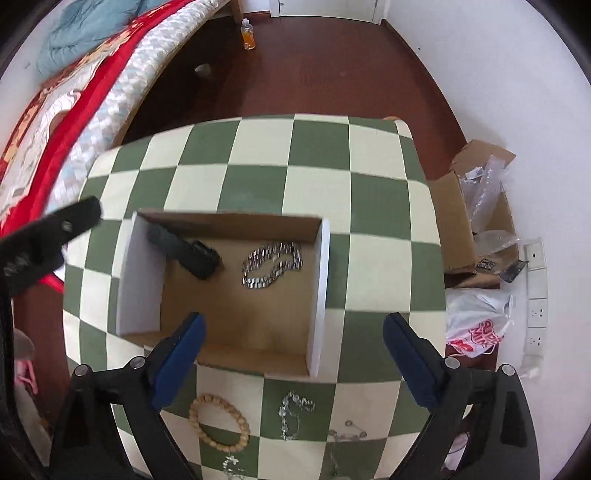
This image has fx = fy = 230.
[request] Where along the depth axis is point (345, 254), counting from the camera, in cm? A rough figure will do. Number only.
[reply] 23
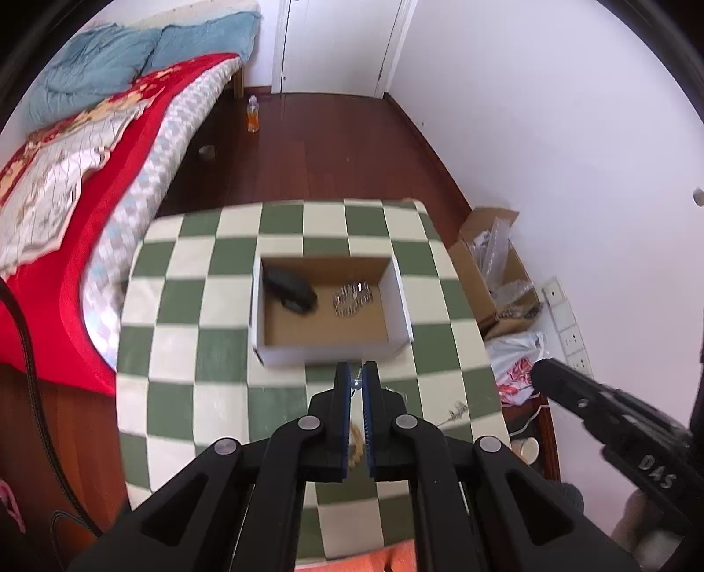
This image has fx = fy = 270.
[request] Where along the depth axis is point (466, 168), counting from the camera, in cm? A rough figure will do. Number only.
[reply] 111
